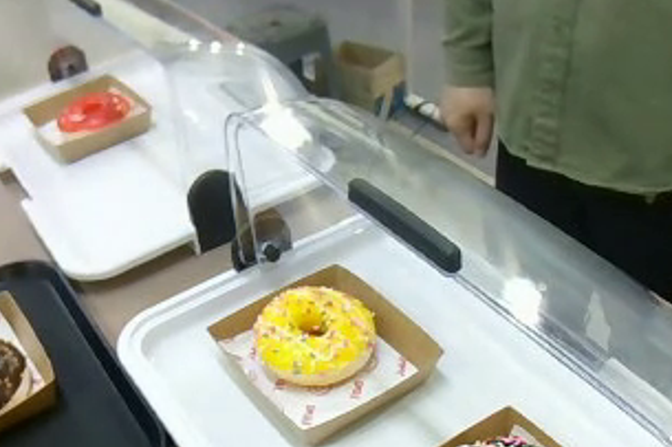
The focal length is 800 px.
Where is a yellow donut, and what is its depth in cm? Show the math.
Pixel: (311, 331)
Edges: (256, 336), (375, 336)
Apparent size = 375 - 256 = 119 px
Physical size ≈ 9.1 cm
Distance from the camera = focal length · physical size / apparent size = 800 · 9.1 / 119 = 61.2 cm
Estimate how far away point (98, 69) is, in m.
1.069
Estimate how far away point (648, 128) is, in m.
0.672
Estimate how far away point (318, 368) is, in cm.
59.1
